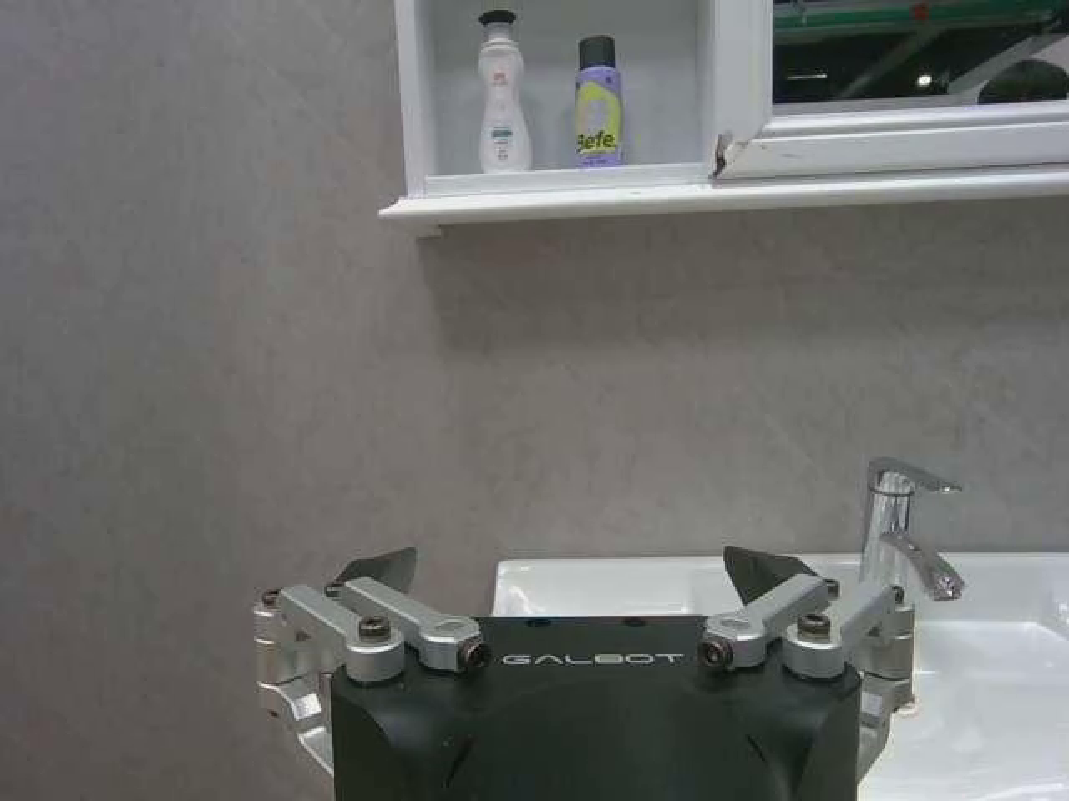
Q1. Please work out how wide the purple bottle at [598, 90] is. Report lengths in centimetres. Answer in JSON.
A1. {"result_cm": 1.8}

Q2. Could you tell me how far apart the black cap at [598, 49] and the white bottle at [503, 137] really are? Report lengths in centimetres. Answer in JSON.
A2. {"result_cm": 5.3}

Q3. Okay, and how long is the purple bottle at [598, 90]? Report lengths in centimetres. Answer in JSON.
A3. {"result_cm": 5.2}

